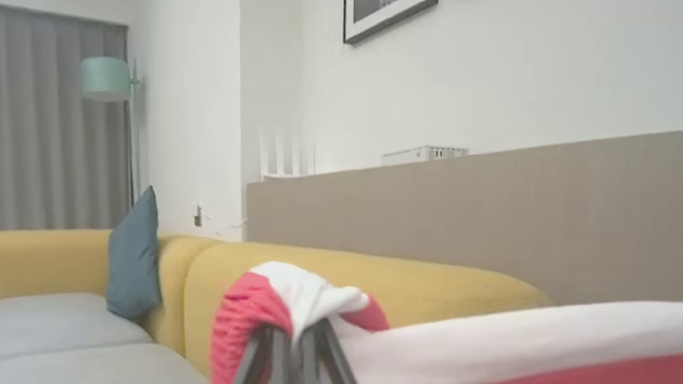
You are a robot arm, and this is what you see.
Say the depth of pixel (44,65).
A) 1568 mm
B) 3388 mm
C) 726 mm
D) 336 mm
B) 3388 mm
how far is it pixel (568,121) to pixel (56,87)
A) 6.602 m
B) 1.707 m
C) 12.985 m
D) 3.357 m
D) 3.357 m
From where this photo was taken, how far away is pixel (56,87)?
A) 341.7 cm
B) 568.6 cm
A) 341.7 cm
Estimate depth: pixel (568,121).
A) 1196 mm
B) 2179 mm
A) 1196 mm
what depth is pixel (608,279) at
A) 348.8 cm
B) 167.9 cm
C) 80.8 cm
C) 80.8 cm
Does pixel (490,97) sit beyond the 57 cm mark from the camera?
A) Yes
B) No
A) Yes
